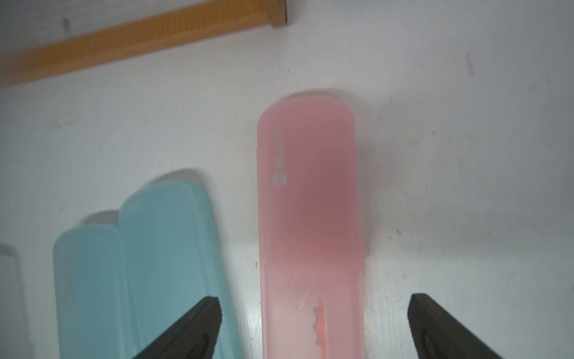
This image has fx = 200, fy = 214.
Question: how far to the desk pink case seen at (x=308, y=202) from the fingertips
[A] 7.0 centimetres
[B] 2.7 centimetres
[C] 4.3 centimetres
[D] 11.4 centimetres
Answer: A

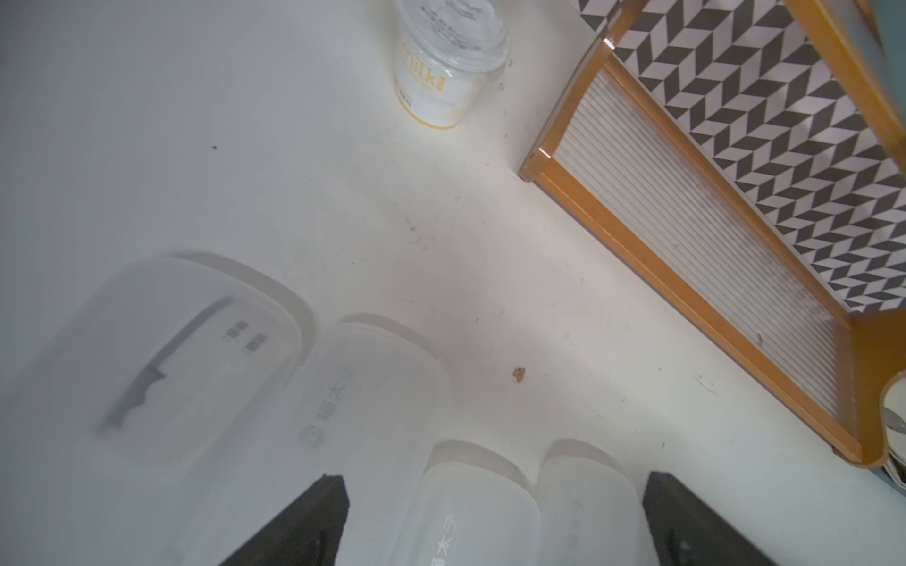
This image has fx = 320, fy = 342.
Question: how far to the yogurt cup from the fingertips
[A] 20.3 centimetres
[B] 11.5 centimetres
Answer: A

